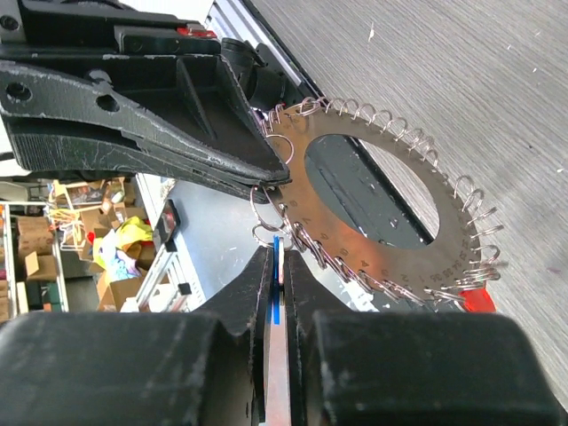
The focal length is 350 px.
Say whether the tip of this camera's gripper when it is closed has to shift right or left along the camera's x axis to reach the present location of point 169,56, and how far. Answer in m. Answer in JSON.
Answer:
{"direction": "left", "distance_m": 0.053}

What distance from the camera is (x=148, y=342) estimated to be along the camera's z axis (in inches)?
1.28

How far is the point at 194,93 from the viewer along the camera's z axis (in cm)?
16.6

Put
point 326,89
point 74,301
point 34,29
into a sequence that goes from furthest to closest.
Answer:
point 74,301 > point 326,89 > point 34,29

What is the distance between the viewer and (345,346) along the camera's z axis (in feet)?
0.119

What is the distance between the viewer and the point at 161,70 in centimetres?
16.8

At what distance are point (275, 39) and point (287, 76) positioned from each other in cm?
8.4

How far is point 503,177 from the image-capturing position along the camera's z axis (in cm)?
33.1

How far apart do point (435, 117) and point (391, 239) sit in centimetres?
14.6

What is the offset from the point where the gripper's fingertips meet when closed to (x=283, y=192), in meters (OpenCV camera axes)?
(0.002, -0.027, 0.012)

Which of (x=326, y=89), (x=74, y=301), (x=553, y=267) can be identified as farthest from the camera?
(x=74, y=301)

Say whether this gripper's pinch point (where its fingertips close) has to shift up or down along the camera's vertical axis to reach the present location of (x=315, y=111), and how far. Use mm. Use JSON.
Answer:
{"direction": "up", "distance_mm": 80}

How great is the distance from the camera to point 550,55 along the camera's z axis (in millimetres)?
304

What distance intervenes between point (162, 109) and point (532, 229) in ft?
1.073

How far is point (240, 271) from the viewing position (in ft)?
2.103

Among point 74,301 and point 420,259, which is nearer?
point 420,259

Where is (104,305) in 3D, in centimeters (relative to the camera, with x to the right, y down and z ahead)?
(-130.9, 67.3, 249.3)

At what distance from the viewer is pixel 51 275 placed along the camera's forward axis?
352.3cm

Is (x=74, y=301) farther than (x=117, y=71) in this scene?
Yes

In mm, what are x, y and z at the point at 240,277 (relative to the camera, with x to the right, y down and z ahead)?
(-14, 19, 105)

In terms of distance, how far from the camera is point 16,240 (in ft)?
11.732

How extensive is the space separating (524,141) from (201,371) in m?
0.372

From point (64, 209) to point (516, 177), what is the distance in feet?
13.361

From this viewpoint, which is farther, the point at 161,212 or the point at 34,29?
the point at 161,212

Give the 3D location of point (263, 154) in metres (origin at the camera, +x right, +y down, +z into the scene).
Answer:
(-0.010, -0.026, 0.159)

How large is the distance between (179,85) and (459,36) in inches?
12.75

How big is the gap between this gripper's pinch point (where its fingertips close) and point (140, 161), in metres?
0.079
